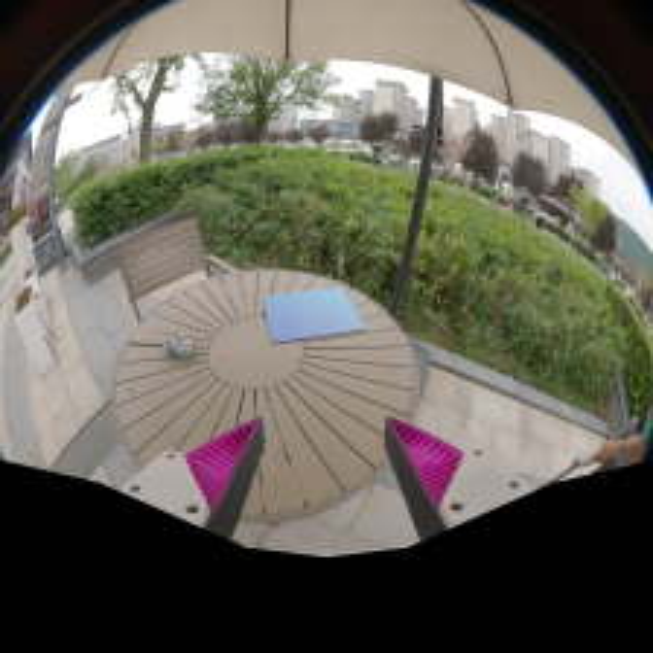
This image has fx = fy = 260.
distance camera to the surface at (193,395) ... 49 cm.
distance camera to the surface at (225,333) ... 65 cm.
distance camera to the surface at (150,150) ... 285 cm.
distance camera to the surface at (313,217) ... 205 cm.
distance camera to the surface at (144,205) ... 249 cm.
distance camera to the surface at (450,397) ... 148 cm.
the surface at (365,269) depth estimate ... 194 cm.
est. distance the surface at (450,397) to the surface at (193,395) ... 151 cm.
